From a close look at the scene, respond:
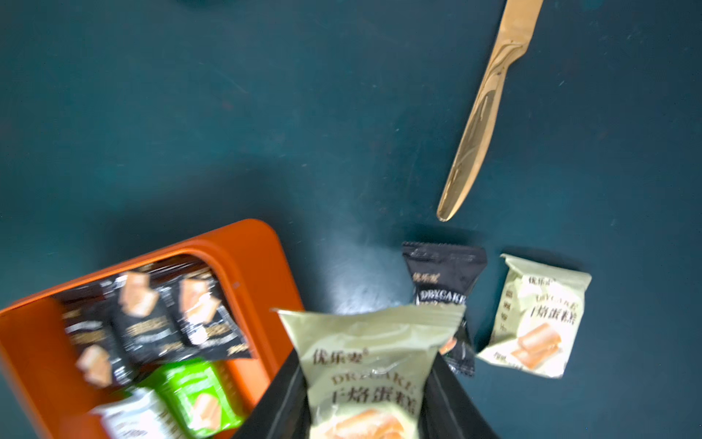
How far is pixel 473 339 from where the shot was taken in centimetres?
18.7

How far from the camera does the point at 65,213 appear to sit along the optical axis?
21.9 cm

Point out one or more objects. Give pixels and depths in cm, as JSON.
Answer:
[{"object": "gold knife", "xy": [483, 115], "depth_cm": 15.9}, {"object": "pale yellow cookie", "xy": [365, 372], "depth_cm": 6.9}]

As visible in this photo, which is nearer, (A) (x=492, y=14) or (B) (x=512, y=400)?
(A) (x=492, y=14)

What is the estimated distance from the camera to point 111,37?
0.618ft

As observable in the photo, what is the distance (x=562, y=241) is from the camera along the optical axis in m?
0.168

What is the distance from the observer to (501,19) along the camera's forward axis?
15.2cm

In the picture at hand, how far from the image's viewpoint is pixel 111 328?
0.186 m

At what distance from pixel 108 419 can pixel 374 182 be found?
0.278m

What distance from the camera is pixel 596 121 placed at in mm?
154

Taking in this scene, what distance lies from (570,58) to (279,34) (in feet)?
0.619

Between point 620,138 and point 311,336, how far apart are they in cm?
21.3

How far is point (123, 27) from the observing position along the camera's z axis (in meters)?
0.186

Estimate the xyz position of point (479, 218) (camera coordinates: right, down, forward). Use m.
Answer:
(0.088, 0.001, 0.172)

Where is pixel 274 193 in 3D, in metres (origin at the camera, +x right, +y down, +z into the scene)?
(-0.061, -0.017, 0.190)

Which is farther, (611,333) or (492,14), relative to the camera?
(611,333)

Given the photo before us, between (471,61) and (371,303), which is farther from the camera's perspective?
(371,303)

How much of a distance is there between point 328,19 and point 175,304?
8.43 inches
